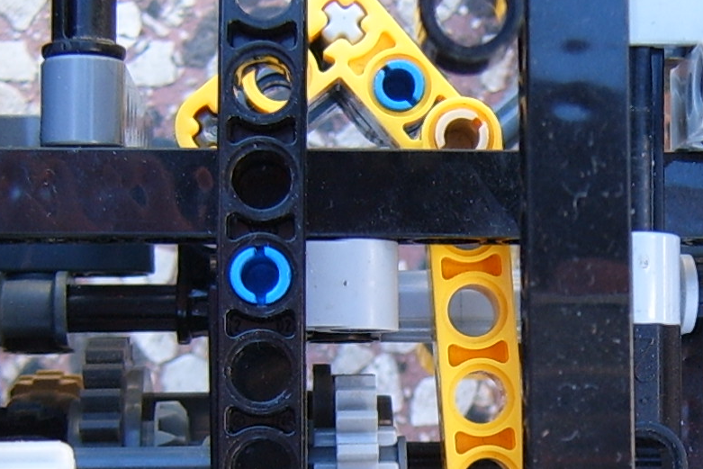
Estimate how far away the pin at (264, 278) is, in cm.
18.0
